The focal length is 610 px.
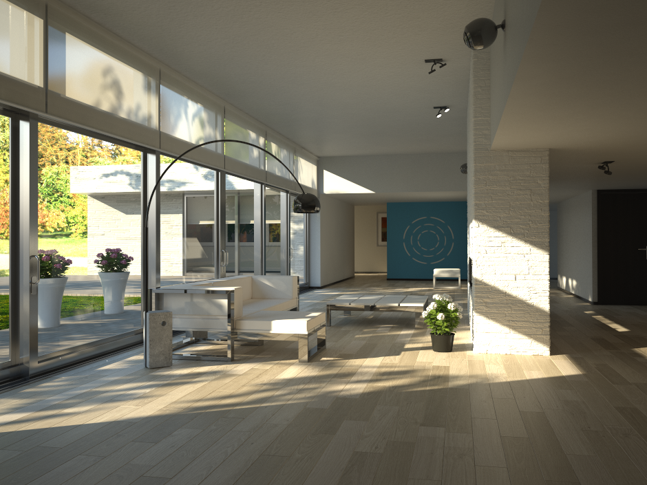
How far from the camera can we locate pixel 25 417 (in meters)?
3.78

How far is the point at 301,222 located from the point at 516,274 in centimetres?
826

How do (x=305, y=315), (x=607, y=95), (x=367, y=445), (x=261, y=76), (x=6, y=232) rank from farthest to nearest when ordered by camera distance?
1. (x=261, y=76)
2. (x=305, y=315)
3. (x=6, y=232)
4. (x=607, y=95)
5. (x=367, y=445)

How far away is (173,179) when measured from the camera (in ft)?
23.4

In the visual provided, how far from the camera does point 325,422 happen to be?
363 cm

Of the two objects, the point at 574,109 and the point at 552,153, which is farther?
the point at 552,153

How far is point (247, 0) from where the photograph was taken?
4980mm

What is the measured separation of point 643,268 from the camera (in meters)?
10.2

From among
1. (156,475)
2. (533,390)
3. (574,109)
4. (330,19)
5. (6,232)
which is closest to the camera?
(156,475)

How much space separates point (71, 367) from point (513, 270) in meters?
4.08

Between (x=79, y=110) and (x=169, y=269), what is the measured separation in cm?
231

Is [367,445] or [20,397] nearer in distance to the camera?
[367,445]

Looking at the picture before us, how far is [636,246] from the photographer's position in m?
10.2

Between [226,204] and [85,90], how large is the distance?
356 cm

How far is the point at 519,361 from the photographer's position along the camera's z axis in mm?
5447

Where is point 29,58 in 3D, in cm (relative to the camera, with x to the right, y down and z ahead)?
(-223, -140, 465)

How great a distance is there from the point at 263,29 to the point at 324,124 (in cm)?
462

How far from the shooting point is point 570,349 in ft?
19.9

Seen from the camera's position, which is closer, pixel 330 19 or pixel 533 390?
pixel 533 390

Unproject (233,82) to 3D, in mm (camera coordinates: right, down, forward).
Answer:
(-1111, -1976, 7554)

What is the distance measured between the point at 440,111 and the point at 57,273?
6.12 metres

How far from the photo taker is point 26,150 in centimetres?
483

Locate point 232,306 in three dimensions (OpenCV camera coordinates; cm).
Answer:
(-82, 58, 553)
